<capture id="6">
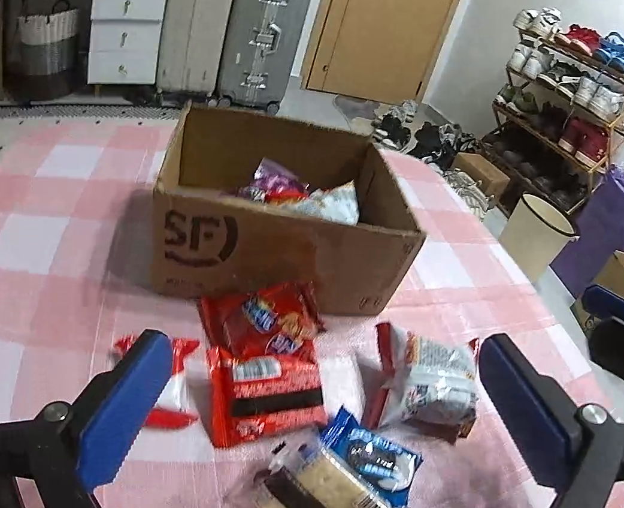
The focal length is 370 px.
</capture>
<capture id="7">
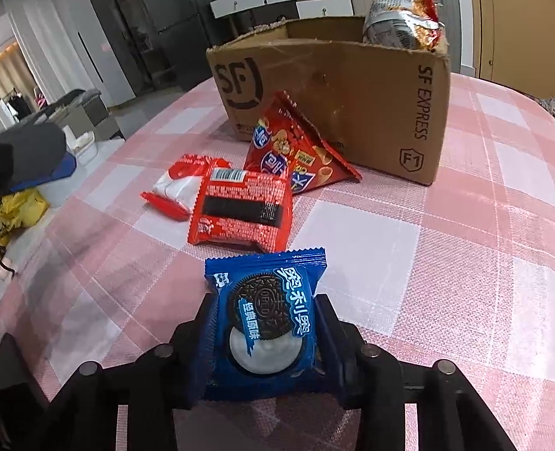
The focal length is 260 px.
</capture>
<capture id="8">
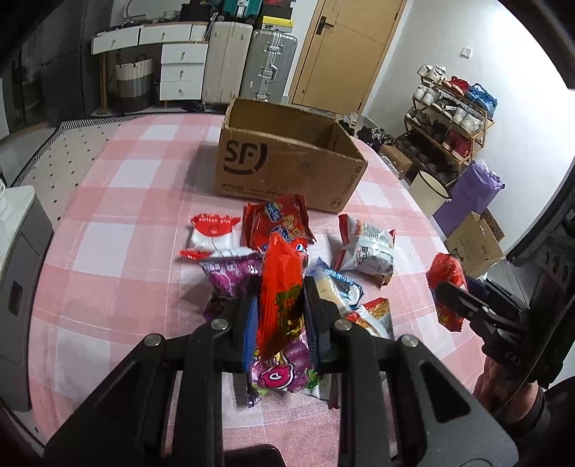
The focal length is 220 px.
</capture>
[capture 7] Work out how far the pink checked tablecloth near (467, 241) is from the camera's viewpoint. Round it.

5 inches

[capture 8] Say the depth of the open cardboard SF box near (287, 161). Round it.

11 inches

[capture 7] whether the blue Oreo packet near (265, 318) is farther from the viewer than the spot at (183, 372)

yes

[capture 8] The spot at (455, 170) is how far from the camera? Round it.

50 inches

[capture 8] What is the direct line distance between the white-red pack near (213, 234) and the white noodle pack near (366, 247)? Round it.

7 inches

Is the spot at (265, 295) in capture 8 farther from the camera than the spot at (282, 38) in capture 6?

no

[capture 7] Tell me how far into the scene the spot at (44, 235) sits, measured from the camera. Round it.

10 inches

